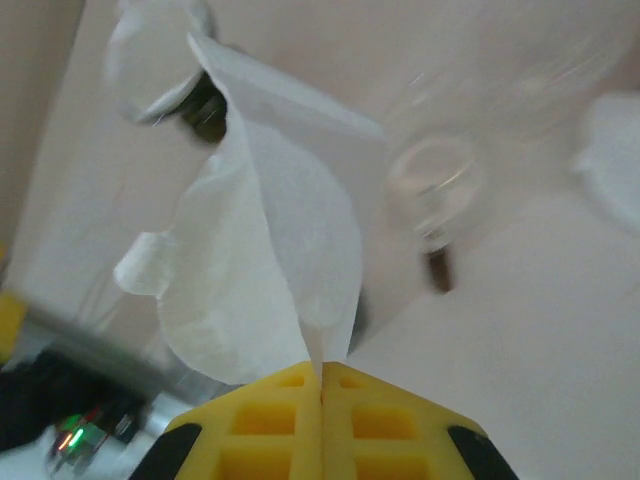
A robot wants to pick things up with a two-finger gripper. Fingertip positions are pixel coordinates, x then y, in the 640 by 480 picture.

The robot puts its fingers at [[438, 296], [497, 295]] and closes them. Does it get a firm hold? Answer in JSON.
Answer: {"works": false, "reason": "misses"}

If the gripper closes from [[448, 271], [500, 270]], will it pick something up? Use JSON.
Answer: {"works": false, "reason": "finger_hits_object"}

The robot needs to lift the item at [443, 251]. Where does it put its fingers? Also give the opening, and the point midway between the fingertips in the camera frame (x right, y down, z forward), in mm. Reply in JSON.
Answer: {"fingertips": [[415, 266], [464, 266]], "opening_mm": 38, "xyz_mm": [97, 21, 315]}

